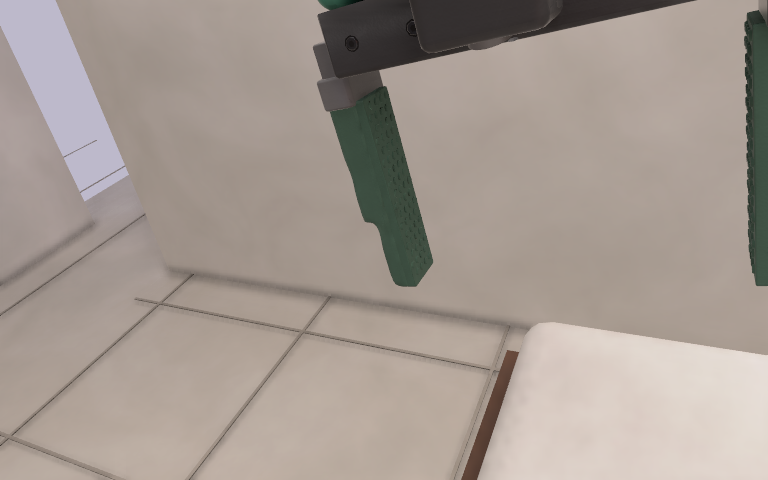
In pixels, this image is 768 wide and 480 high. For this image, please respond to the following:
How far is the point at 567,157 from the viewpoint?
1.09 m

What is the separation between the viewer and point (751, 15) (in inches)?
5.82

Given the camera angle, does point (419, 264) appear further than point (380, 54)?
Yes

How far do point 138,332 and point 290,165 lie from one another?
2.168 feet

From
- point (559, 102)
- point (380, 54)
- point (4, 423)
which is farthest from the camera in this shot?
point (4, 423)

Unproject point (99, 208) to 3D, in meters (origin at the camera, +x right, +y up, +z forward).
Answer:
(-1.171, 0.130, 2.345)

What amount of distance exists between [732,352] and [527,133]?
34.86 inches

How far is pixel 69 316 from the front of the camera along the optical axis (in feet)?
5.58

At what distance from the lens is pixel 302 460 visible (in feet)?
3.74

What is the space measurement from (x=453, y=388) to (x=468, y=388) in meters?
0.03

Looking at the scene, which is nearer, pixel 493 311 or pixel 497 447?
pixel 497 447

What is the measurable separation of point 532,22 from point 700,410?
18.9 cm

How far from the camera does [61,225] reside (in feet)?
6.88

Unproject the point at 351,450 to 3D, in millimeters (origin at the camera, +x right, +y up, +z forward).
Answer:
(-65, -422, 1143)

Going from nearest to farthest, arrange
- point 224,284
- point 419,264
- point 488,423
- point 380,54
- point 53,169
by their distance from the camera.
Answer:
point 380,54
point 419,264
point 488,423
point 224,284
point 53,169

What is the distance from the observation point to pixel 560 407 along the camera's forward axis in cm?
24.7

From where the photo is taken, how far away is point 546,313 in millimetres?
1315

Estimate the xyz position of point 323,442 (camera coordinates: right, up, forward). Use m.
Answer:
(-0.124, -0.416, 1.170)

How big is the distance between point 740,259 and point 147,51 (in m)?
1.37

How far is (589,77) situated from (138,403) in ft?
3.96

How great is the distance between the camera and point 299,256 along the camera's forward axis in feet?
5.09

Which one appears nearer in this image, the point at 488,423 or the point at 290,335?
the point at 488,423

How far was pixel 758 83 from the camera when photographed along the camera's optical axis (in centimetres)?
14.3
